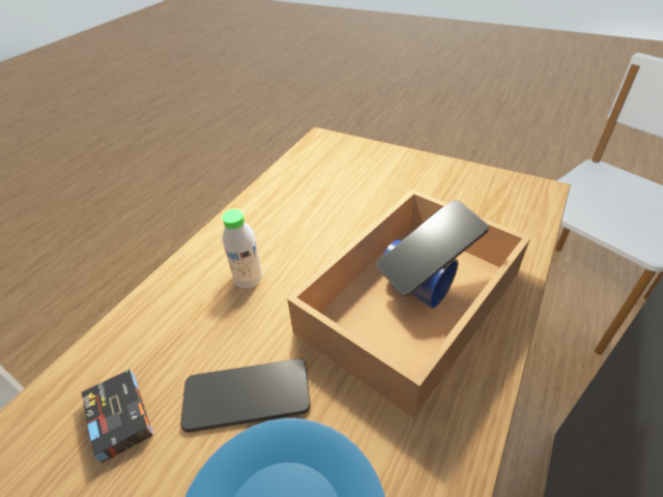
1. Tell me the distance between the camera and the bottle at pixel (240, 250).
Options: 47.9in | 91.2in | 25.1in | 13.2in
25.1in
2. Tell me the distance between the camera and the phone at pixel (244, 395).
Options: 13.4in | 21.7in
21.7in
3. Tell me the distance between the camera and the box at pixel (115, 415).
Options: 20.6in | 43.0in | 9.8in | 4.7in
20.6in
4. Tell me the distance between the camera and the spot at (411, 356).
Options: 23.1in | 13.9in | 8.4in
23.1in
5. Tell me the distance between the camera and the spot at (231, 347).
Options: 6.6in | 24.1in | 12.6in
24.1in
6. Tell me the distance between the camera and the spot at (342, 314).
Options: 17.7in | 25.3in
25.3in
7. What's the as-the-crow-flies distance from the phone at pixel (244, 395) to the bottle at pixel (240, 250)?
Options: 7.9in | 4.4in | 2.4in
7.9in
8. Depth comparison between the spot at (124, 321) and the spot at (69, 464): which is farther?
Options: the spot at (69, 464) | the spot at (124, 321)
the spot at (124, 321)
